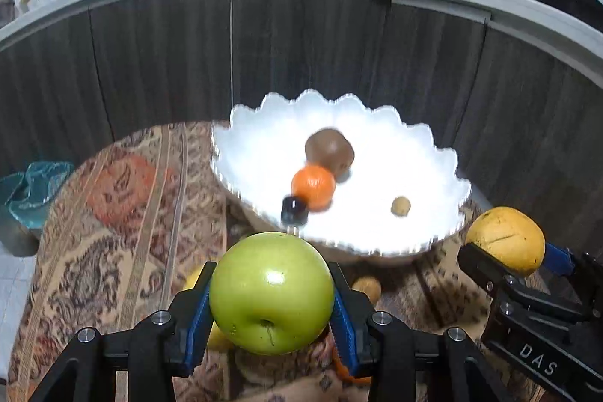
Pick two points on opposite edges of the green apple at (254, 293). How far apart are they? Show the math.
Actual size ≈ 4.4 cm
Edges: (209, 293), (334, 293)
Size in the image = 334 - 209 = 125 px
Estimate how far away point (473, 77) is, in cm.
35.2
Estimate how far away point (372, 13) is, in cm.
58.1
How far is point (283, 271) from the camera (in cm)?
8.2
